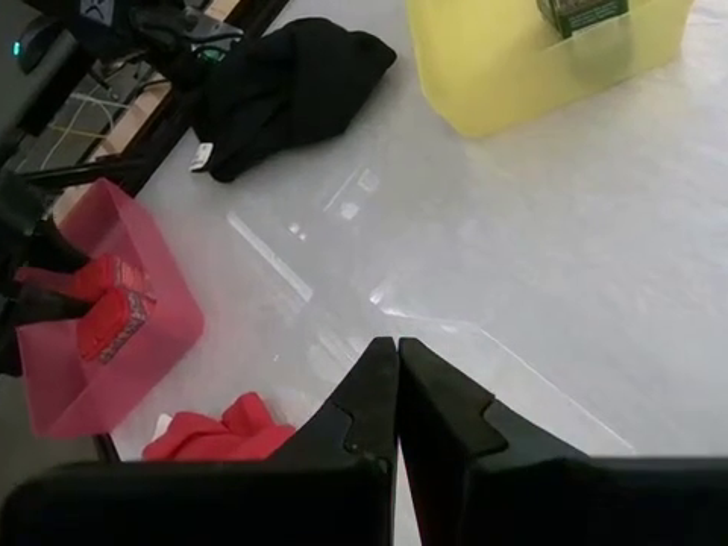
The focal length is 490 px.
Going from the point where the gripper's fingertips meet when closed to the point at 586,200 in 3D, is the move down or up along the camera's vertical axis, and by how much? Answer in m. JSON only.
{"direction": "up", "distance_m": 0.070}

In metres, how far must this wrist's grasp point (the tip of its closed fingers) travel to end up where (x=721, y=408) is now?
0.26

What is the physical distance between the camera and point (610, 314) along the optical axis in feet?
1.04

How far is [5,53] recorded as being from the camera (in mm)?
1037

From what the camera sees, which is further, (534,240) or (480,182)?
(480,182)

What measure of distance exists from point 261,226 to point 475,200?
0.23 m

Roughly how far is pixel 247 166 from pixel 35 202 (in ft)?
0.69

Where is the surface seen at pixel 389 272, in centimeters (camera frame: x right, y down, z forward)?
(2.1, 0.0, 41.1)

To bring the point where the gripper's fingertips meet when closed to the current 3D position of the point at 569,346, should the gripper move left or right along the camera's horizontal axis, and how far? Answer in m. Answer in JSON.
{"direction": "right", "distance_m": 0.126}

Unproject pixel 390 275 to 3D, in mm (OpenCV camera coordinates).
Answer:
(22, 2, 410)

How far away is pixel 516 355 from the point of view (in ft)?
1.10

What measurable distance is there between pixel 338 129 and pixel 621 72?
0.25 metres

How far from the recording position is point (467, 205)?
39.8 centimetres

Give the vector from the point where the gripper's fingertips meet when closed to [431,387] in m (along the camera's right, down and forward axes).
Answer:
(0.003, -0.001, -0.030)

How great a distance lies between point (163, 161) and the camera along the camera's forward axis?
65.5cm

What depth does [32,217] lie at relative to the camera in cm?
41.4

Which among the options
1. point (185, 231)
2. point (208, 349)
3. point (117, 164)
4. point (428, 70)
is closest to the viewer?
point (428, 70)

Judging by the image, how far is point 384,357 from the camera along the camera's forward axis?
93mm

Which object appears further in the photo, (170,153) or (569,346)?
(170,153)

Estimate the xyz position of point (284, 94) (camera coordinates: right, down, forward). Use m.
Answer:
(-0.081, -0.180, 0.495)

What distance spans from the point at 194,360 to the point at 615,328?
37.3cm

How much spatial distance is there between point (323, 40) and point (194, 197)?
0.800 feet

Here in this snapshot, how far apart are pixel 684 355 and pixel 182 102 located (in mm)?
613

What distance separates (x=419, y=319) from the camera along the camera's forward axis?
1.254ft

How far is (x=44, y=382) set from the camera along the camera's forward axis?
0.52 m

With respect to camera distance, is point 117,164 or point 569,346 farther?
point 117,164

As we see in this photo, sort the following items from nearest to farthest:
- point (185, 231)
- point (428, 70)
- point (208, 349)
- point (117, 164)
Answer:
point (428, 70) → point (208, 349) → point (185, 231) → point (117, 164)
